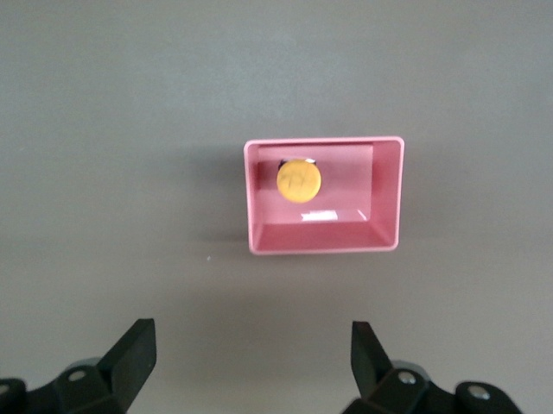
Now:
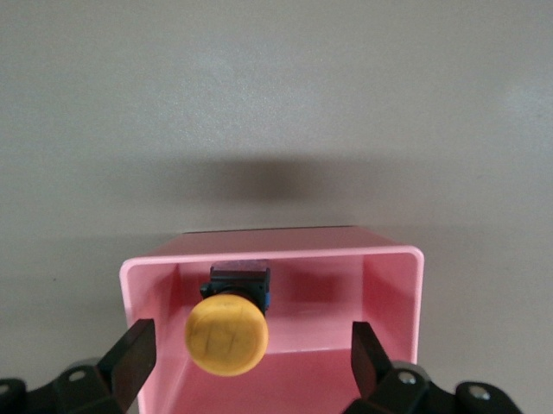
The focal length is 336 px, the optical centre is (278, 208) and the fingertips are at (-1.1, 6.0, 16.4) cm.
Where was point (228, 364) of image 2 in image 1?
[300, 194]
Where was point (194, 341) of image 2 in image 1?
[283, 181]
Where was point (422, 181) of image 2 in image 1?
[412, 112]
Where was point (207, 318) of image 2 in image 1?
[290, 169]
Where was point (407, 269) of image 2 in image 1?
[394, 152]
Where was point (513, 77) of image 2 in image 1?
[471, 44]
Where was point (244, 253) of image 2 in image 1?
[306, 138]
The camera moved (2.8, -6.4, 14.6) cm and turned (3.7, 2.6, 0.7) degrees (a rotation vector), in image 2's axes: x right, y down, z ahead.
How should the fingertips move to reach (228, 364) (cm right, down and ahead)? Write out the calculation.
Match in image 1: (300, 194)
Lens distortion: small
Corrected for the turn = (300, 194) rotated by (-3.7, -2.6, -0.7) degrees = (285, 216)
Parallax in y = 216 - 364 = -148 px
Pixels from centre = 216 - 208 = 8 px
Depth = (focal length * move down - pixels from centre * move ahead) / parallax = (336 * (-6.4) - 8 * 14.6) / (-148) = (-2150.4 - 116.8) / (-148) = -2267.2 / (-148) = 15.3 cm
Right of the camera = (x - centre x) * depth / focal length = (228 - 278) * 15.3 / 336 = -2.3 cm
Down from the camera = (y - centre y) * depth / focal length = (364 - 208) * 15.3 / 336 = 7.1 cm
Offset = (right, down, depth) - fingertips = (-2.3, 7.1, 15.3) - (-1.1, 6.0, 16.4) = (-1.2, 1.1, -1.1) cm
Between the fingers? maybe
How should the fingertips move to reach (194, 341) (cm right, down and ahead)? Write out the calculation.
Match in image 1: (283, 181)
Lens distortion: small
Corrected for the turn = (283, 181) rotated by (-3.7, -2.6, -0.7) degrees = (268, 203)
Parallax in y = 203 - 341 = -138 px
Pixels from centre = 203 - 208 = -5 px
Depth = (focal length * move down - pixels from centre * move ahead) / parallax = (336 * (-6.4) - (-5) * 14.6) / (-138) = (-2150.4 - (-73)) / (-138) = -2077.4 / (-138) = 15.1 cm
Right of the camera = (x - centre x) * depth / focal length = (194 - 278) * 15.1 / 336 = -3.8 cm
Down from the camera = (y - centre y) * depth / focal length = (341 - 208) * 15.1 / 336 = 6.0 cm
Offset = (right, down, depth) - fingertips = (-3.8, 6.0, 15.1) - (-1.1, 6.0, 16.4) = (-2.7, 0.0, -1.3) cm
Between the fingers? maybe
